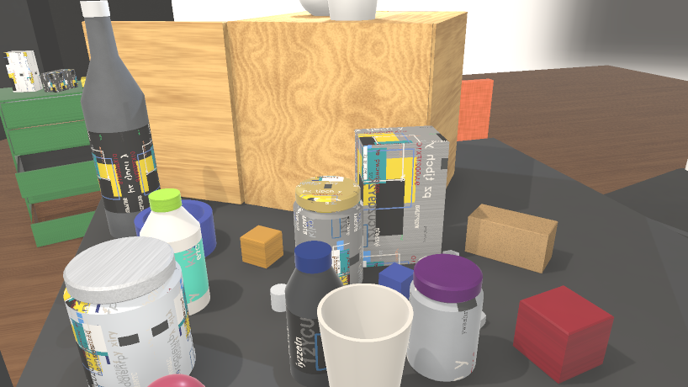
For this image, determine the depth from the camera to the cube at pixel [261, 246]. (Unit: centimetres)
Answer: 58.4
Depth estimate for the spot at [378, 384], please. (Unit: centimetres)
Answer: 34.9
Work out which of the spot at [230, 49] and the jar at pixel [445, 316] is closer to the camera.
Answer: jar at pixel [445, 316]
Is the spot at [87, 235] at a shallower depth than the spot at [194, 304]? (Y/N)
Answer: N
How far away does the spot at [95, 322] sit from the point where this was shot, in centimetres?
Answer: 36.3
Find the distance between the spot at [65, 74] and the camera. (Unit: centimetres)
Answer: 207.4
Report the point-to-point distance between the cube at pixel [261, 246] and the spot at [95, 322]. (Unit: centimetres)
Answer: 24.0
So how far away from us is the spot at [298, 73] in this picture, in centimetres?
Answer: 65.9
